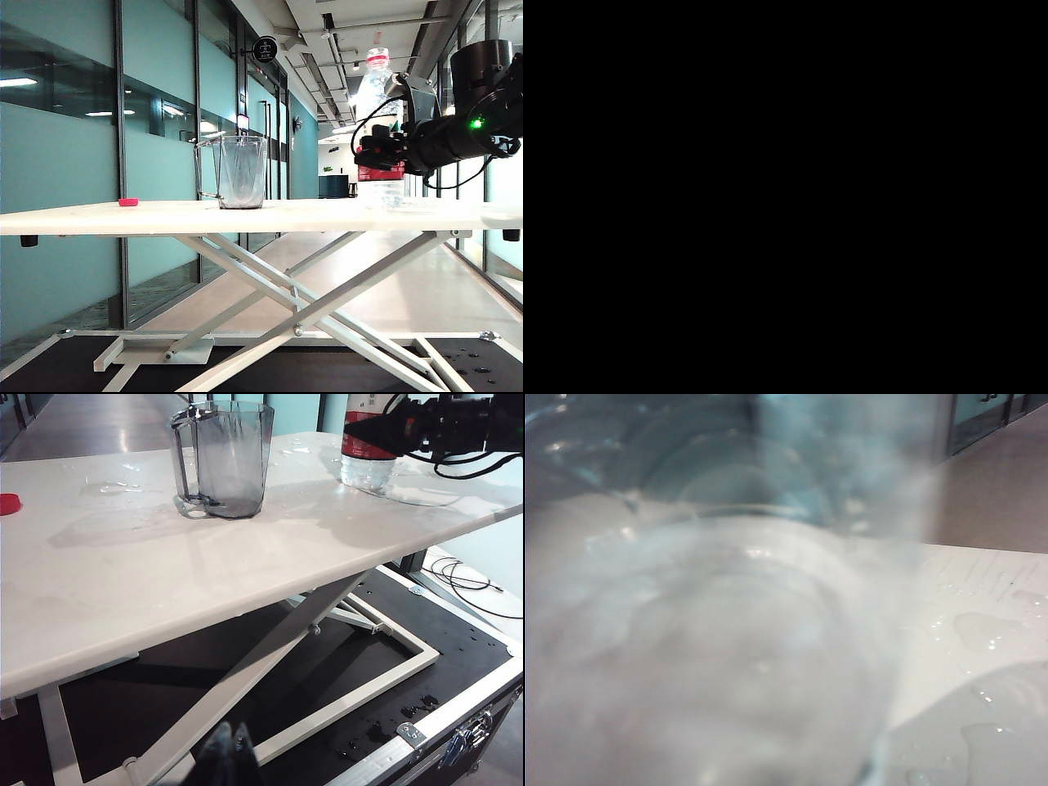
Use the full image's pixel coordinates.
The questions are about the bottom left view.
(1) How far should the end effector advance along its axis to be level with the small red cap near (7, 503)? (Unit: centimetres)
Solution: 30.9 cm
(2) What's the sideways correction so the jaws line up with the small red cap near (7, 503)? (Unit: centimetres)
Solution: Left by 26.1 cm
